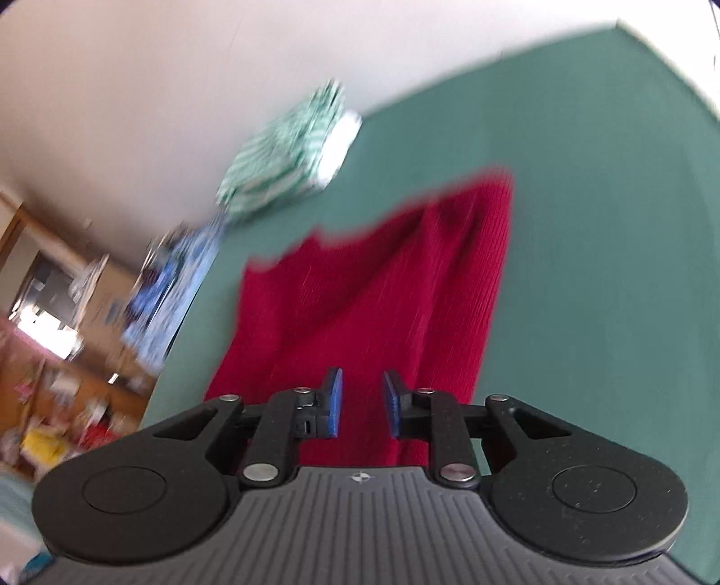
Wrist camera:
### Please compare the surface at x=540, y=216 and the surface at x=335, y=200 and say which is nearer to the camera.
surface at x=540, y=216

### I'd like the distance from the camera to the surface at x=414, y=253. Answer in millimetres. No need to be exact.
258

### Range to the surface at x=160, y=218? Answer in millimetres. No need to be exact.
1032

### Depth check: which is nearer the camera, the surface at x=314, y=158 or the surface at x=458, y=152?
surface at x=458, y=152

